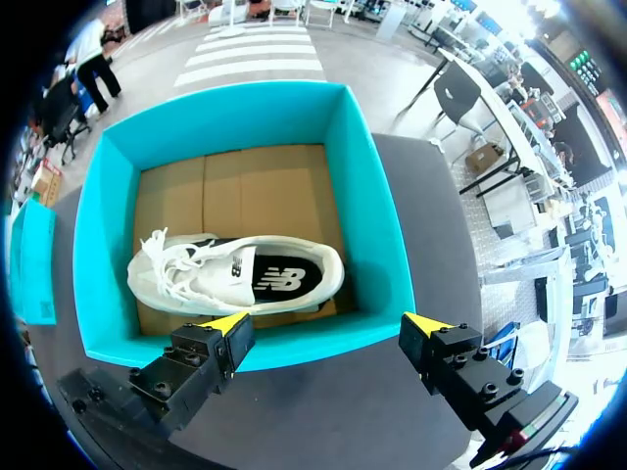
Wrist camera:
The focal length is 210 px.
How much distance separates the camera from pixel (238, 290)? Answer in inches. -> The depth is 6.6 in.
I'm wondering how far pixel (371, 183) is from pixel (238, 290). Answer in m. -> Approximately 0.170 m.
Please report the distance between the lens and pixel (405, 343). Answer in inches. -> The depth is 3.8 in.
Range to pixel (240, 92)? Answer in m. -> Depth: 0.191 m.
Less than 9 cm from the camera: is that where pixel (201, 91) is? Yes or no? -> no
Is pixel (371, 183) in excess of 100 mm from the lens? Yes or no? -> yes
